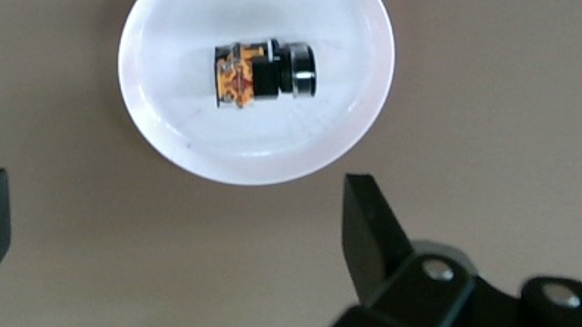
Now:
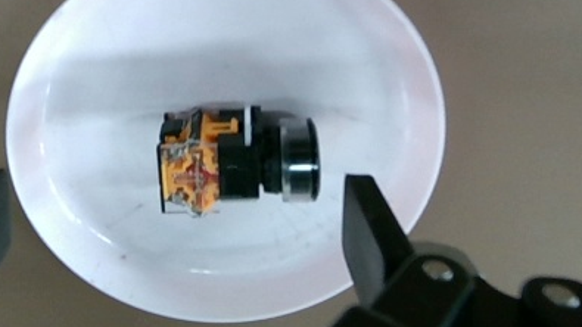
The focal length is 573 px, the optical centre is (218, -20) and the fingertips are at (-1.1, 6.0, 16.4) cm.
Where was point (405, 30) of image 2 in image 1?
out of view
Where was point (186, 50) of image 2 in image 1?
[228, 4]
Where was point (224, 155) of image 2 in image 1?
[256, 68]
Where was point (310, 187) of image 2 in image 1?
[310, 88]
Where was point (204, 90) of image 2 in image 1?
[240, 29]
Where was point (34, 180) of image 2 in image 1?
[133, 93]
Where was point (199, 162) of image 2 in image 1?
[240, 74]
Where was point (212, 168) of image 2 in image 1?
[249, 77]
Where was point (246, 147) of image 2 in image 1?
[269, 63]
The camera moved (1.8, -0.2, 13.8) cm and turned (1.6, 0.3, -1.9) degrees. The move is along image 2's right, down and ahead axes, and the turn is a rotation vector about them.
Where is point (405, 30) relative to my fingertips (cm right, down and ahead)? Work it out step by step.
In image 1: out of view, so can't triangulate
Estimated depth ~ 22.9 cm
Right of the camera = (x - centre x) * depth / focal length = (405 - 218) * 22.9 / 573 = 7.5 cm
Down from the camera = (y - centre y) * depth / focal length = (30 - (-20)) * 22.9 / 573 = 2.0 cm
From the fingertips = (right, down, depth) - fingertips = (7.5, 2.0, 22.9) - (-1.1, 6.0, 16.4) = (8.6, -4.0, 6.5) cm
Would the fingertips close on that exact spot? no
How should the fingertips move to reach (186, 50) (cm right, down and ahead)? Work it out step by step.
In image 1: (228, 4)
Lens distortion: small
With the camera's turn undone = (228, 4) rotated by (-1.6, -0.3, 1.9) degrees = (224, 20)
Parallax in x = 224 - 186 = 38 px
Pixels from centre = 224 - 218 = 6 px
Depth = (focal length * move right - pixels from centre * move ahead) / parallax = (573 * 1.8 - 6 * 13.8) / 38 = (1031.4 - 82.8) / 38 = 948.6 / 38 = 25.0 cm
Right of the camera = (x - centre x) * depth / focal length = (186 - 218) * 25.0 / 573 = -1.4 cm
Down from the camera = (y - centre y) * depth / focal length = (50 - (-20)) * 25.0 / 573 = 3.1 cm
From the fingertips = (right, down, depth) - fingertips = (-1.4, 3.1, 25.0) - (-1.1, 6.0, 16.4) = (-0.3, -2.9, 8.6) cm
Would the fingertips close on that exact spot? no
